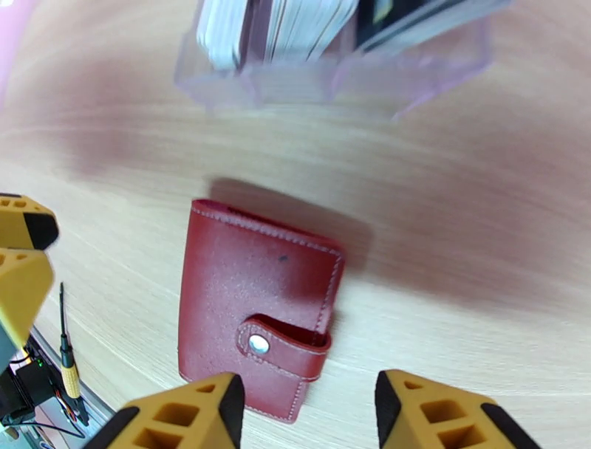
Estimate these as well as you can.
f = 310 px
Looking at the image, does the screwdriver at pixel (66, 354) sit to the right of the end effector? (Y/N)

N.

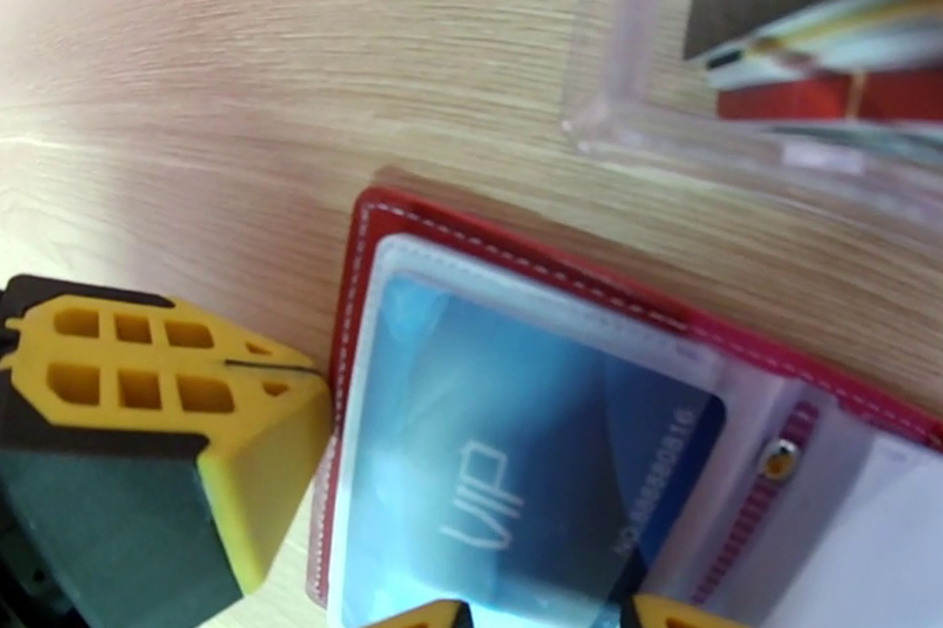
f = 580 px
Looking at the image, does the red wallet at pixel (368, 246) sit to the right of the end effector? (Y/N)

N.

